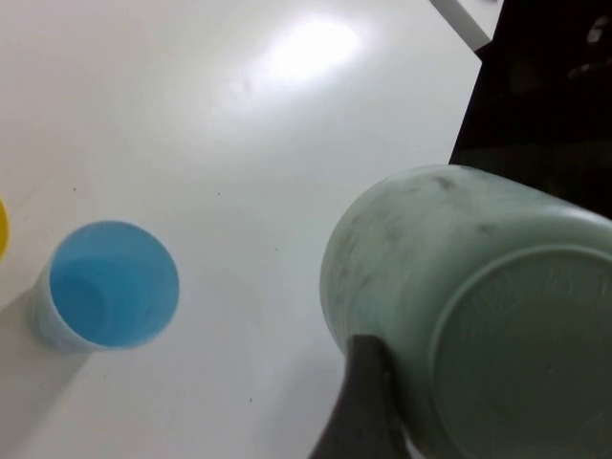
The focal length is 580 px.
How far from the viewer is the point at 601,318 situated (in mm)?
117

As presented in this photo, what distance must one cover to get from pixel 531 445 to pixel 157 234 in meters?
0.391

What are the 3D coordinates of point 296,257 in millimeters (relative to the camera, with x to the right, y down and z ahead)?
(-5, 20, 551)

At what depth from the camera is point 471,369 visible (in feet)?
0.373

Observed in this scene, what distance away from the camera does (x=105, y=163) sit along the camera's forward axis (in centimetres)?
46.1

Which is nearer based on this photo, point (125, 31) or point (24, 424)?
point (24, 424)

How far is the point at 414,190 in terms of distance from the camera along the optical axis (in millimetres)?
149

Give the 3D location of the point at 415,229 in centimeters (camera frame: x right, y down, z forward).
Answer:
(2.6, -0.2, 13.2)

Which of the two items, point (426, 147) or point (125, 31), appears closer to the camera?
point (125, 31)

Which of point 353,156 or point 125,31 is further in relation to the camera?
point 353,156

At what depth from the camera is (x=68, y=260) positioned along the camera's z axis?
0.372 metres

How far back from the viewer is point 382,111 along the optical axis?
2.341ft

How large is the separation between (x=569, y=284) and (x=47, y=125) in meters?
0.420

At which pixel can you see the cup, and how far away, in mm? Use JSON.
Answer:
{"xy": [478, 316], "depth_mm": 113}

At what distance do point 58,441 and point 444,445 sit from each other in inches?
13.13

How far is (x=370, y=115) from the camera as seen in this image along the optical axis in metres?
0.696

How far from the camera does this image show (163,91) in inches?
20.39

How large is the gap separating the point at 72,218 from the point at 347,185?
30.0cm
